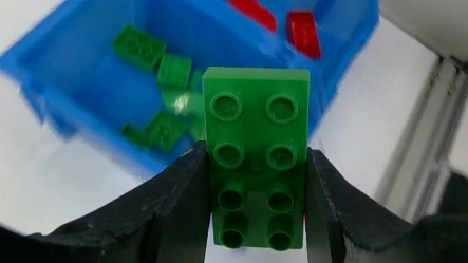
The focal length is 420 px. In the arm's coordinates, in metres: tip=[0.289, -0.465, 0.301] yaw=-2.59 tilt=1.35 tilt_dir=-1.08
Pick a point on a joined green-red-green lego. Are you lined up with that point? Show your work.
Joined green-red-green lego: at (255, 106)
Spot straight below the gripper: (257, 155)
Offset right in the image ≈ -0.009 m
Offset up in the image ≈ 0.003 m
Image right, in the arm's axes = (cos(yaw), sin(yaw)) = (cos(-2.59), sin(-2.59)) = (-0.852, -0.524)
Image up, in the arm's axes = (-sin(yaw), cos(yaw)) = (0.524, -0.852)
Move = offset right * image right + offset up * image up = -0.009 * (-0.852, -0.524) + 0.003 * (0.524, -0.852) = (0.009, 0.002) m
Goal = tip + move = (0.289, -0.465) + (0.009, 0.002) = (0.298, -0.463) m
Length of the move = sqrt(0.009^2 + 0.002^2) = 0.009 m
Lined up (within 0.02 m)? 0.009 < 0.02, so yes
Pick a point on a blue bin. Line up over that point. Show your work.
Blue bin: at (78, 87)
Spot straight below the gripper: (257, 155)
Offset right in the image ≈ -0.122 m
Offset up in the image ≈ 0.149 m
Image right, in the arm's axes = (cos(yaw), sin(yaw)) = (cos(-2.59), sin(-2.59)) = (-0.852, -0.524)
Image up, in the arm's axes = (-sin(yaw), cos(yaw)) = (0.524, -0.852)
Move = offset right * image right + offset up * image up = -0.122 * (-0.852, -0.524) + 0.149 * (0.524, -0.852) = (0.182, -0.063) m
Goal = tip + move = (0.289, -0.465) + (0.182, -0.063) = (0.471, -0.528) m
Length of the move = sqrt(0.182^2 + (-0.063)^2) = 0.193 m
Lined up before the move (within 0.02 m)? 0.193 >= 0.02, so no
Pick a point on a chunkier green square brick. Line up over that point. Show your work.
Chunkier green square brick: at (142, 50)
Spot straight below the gripper: (257, 155)
Offset right in the image ≈ -0.067 m
Offset up in the image ≈ 0.191 m
Image right, in the arm's axes = (cos(yaw), sin(yaw)) = (cos(-2.59), sin(-2.59)) = (-0.852, -0.524)
Image up, in the arm's axes = (-sin(yaw), cos(yaw)) = (0.524, -0.852)
Move = offset right * image right + offset up * image up = -0.067 * (-0.852, -0.524) + 0.191 * (0.524, -0.852) = (0.157, -0.128) m
Goal = tip + move = (0.289, -0.465) + (0.157, -0.128) = (0.446, -0.593) m
Length of the move = sqrt(0.157^2 + (-0.128)^2) = 0.203 m
Lined up before the move (within 0.02 m)? 0.203 >= 0.02, so no
